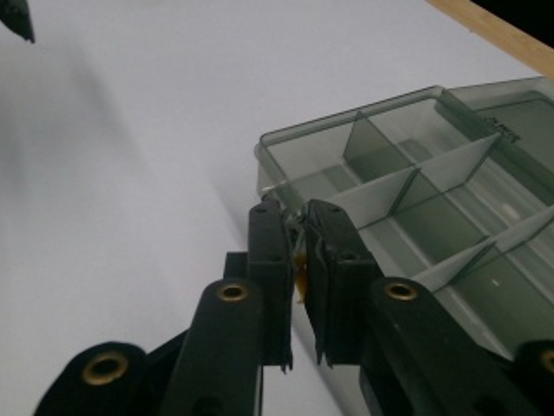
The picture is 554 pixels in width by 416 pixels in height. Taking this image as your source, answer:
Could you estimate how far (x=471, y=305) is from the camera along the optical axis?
0.619 feet

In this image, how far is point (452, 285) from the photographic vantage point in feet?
0.638

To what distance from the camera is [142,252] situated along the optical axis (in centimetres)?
19.2

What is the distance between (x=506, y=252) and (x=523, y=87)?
156 millimetres

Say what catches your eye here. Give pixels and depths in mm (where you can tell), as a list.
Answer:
- open organizer box (450,215): 180 mm
- small yellow pin (298,269)

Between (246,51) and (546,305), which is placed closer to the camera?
(546,305)

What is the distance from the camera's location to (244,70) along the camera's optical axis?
11.85 inches

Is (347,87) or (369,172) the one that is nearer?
(369,172)

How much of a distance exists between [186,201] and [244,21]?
0.710ft

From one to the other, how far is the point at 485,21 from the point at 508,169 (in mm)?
314

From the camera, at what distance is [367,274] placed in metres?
0.076

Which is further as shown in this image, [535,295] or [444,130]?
[444,130]

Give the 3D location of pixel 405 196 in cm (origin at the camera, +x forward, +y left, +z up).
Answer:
(20.2, -6.8, 0.6)

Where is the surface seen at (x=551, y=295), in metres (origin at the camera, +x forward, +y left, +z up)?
(0.201, -0.143, -0.046)

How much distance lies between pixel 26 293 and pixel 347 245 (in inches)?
6.50

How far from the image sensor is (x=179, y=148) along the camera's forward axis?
241 millimetres

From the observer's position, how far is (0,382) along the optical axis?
149 millimetres

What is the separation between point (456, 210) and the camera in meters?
0.177
